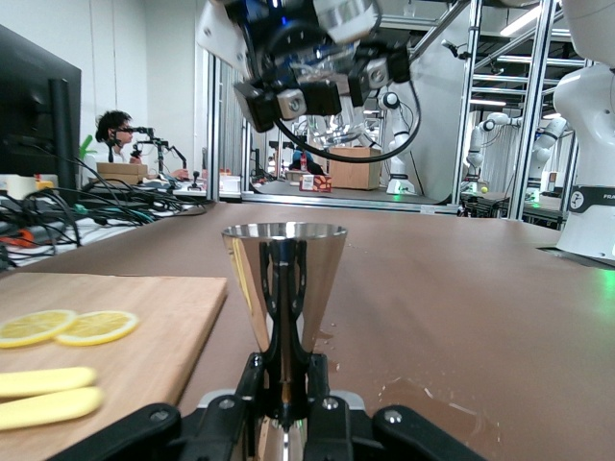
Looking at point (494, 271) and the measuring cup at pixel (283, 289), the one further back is point (494, 271).
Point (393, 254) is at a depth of 72.6 centimeters.
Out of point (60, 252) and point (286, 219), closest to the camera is point (60, 252).
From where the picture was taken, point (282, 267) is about 12.4 centimeters away.
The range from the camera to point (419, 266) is 64.0 centimeters.
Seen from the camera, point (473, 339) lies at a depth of 36.1 centimeters.
